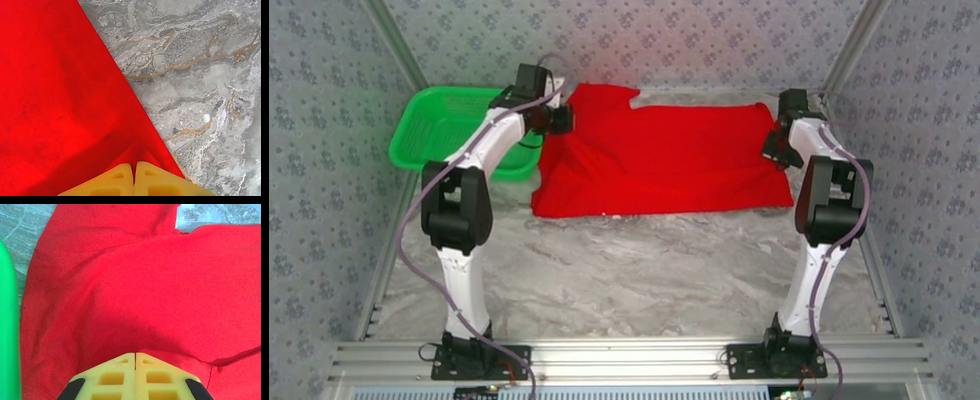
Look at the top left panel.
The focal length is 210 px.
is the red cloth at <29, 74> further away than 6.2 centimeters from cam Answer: Yep.
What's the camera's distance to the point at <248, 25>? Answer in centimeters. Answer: Around 12.6 centimeters.
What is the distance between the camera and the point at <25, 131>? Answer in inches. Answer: Around 5.0 inches.
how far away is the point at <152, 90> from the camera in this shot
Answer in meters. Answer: Around 0.128 meters.
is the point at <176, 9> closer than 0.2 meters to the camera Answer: Yep.
